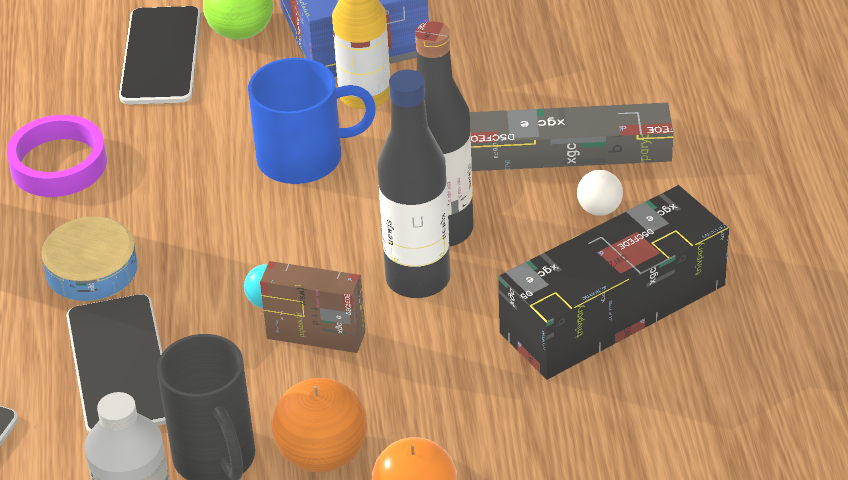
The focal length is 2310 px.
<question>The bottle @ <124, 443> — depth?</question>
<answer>6.0 ft.</answer>
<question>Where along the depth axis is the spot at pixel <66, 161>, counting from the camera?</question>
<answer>7.4 ft.</answer>
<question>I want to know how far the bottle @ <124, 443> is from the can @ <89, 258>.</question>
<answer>1.0 ft.</answer>
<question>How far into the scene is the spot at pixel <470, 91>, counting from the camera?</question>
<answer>7.6 ft.</answer>
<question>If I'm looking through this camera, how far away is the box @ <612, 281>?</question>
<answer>6.6 ft.</answer>
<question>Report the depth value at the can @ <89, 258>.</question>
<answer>6.9 ft.</answer>
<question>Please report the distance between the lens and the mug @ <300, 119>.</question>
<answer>7.1 ft.</answer>
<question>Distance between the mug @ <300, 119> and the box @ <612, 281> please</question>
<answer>1.2 ft.</answer>
